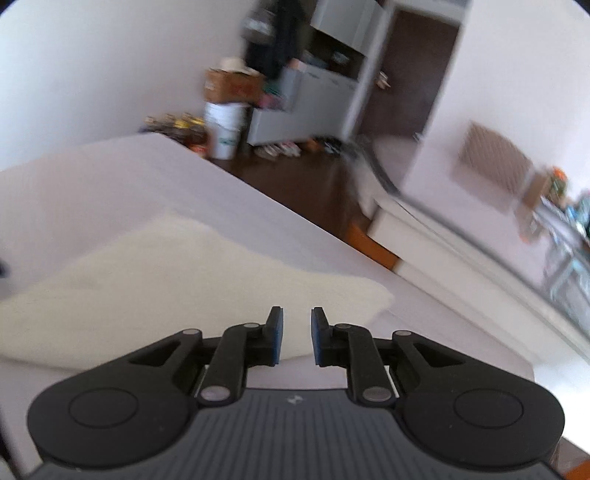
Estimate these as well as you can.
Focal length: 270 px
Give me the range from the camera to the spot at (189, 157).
Around 37.4 centimetres.
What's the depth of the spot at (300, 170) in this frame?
211.6 centimetres, roughly.
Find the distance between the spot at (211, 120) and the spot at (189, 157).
The distance is about 167.3 centimetres.
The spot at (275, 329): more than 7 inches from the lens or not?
no
